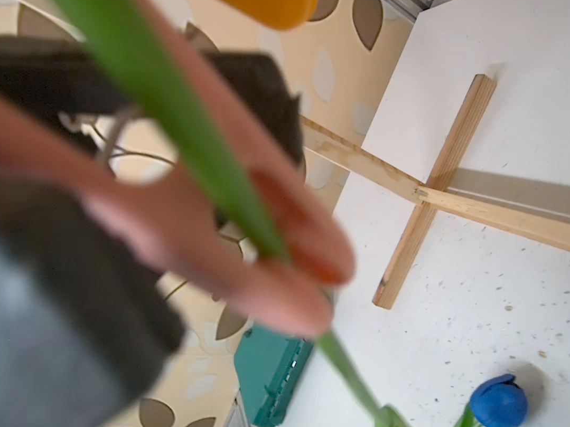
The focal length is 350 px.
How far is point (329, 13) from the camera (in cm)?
58.2
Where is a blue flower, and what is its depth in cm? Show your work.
Location: (497, 405)
Edges: (478, 420), (523, 390)
Size in the image = √((523 - 478)² + (420 - 390)²) = 54 px
True size ≈ 4.0 cm
Distance = focal length × true size / size in the image = 350 × 4.0 / 54 = 25.9 cm
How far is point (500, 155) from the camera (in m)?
0.365
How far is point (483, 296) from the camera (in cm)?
33.9
